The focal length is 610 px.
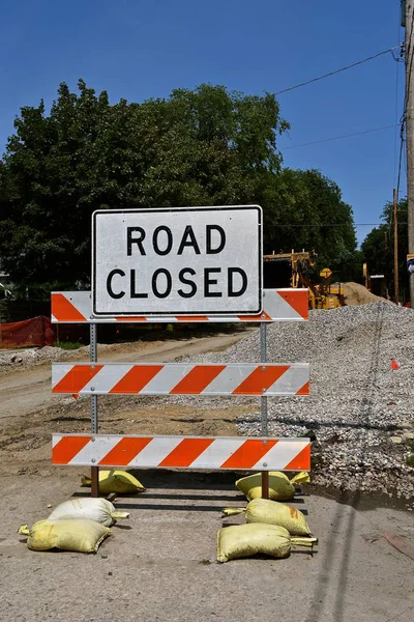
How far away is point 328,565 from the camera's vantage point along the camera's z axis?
4004 mm

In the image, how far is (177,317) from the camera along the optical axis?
510 cm

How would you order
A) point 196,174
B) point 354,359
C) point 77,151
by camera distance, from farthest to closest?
point 196,174, point 77,151, point 354,359

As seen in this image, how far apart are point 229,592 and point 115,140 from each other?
76.4 ft

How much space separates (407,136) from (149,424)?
408 inches

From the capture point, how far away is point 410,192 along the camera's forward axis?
15.1 metres

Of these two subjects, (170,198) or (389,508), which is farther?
(170,198)

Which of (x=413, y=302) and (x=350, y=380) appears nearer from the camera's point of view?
(x=350, y=380)

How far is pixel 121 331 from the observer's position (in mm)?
27797

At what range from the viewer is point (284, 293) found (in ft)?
16.5

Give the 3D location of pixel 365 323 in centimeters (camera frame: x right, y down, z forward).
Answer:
(510, 42, 1956)

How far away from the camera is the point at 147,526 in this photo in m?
4.74

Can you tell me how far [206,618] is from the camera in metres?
3.33

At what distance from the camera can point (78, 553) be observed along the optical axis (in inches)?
166

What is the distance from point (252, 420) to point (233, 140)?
38734 millimetres

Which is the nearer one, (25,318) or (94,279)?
(94,279)

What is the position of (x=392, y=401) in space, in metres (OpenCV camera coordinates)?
(2.79, 1.36, 9.15)

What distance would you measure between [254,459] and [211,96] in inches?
1637

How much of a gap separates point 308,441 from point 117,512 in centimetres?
164

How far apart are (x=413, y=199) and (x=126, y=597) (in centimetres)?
1359

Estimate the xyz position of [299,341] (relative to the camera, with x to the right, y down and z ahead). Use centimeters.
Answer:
(294, 97, 1936)

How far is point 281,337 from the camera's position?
20406 millimetres

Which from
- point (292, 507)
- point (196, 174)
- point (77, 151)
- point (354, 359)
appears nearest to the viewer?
point (292, 507)
